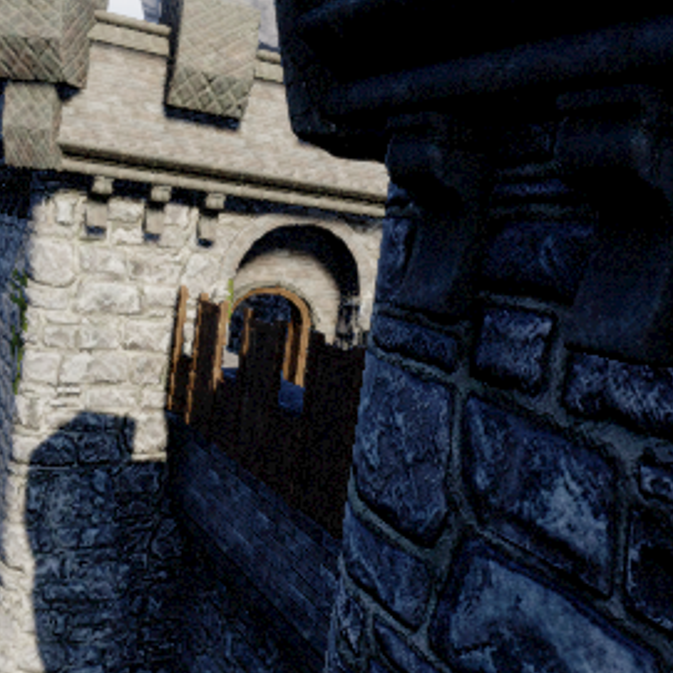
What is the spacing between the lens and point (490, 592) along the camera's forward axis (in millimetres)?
3318

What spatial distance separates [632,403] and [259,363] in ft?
28.4

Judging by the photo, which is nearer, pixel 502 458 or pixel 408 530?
pixel 502 458

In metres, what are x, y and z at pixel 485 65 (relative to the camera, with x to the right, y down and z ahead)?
(0.53, -0.98, 2.84)

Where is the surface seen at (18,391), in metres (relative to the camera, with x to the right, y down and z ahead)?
(-5.46, 0.91, 13.44)

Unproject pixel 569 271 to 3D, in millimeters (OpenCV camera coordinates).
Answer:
(873, -250, 3023)

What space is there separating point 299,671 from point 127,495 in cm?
489

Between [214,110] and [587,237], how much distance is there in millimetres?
11214

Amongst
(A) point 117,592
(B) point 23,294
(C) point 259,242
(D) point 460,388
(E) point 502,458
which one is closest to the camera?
(E) point 502,458

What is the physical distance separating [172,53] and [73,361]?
17.8 feet

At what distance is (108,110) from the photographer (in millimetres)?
12601

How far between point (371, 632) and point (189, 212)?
11.1 meters

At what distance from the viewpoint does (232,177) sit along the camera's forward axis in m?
13.9

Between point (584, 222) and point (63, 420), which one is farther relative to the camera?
point (63, 420)

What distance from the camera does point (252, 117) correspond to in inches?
546

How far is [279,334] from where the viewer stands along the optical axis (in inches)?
418

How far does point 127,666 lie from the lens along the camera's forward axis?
1498 centimetres

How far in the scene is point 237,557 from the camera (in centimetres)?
1195

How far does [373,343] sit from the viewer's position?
4219mm

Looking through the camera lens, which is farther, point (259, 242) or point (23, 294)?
point (259, 242)

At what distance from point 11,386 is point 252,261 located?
5.03 metres

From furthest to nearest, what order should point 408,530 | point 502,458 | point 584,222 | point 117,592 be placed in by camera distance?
point 117,592 → point 408,530 → point 502,458 → point 584,222

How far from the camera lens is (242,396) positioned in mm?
11606
